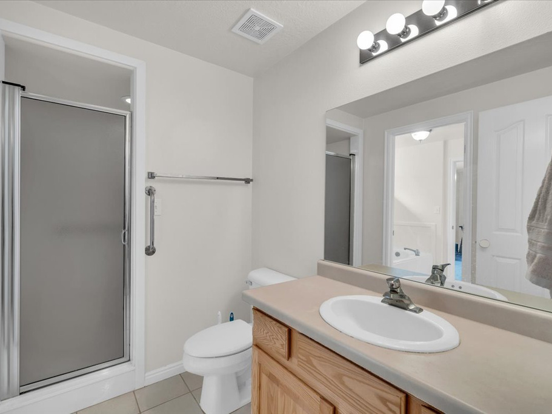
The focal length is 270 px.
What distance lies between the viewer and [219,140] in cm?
217

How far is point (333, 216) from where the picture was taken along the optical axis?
1.66 metres

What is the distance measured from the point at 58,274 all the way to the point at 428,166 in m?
2.09

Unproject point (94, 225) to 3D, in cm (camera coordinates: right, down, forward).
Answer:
(-116, 12, 170)

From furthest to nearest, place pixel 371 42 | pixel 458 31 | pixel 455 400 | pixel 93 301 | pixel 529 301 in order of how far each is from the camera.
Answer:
1. pixel 93 301
2. pixel 371 42
3. pixel 458 31
4. pixel 529 301
5. pixel 455 400

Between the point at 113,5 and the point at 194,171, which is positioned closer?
the point at 113,5

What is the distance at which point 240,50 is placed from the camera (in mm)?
1918

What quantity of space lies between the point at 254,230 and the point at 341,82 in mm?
1305

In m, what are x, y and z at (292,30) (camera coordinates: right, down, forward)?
(0.10, -1.10, 1.69)

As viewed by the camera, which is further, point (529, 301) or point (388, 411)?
point (529, 301)

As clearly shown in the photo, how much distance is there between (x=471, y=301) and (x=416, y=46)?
3.62 ft

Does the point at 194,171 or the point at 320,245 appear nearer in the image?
the point at 320,245

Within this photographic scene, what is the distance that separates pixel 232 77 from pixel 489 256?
2.10m

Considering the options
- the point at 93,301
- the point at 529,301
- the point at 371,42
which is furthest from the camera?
the point at 93,301

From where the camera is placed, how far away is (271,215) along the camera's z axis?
212 centimetres

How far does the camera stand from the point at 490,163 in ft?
3.37

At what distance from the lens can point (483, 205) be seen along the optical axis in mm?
1047

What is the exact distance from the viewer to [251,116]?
2.35 metres

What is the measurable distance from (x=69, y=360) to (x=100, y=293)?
1.36 ft

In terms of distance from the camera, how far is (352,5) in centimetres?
147

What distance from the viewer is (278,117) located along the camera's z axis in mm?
2046

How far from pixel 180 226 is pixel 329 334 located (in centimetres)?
146

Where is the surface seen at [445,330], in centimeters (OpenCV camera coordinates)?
(53, 39, 86)
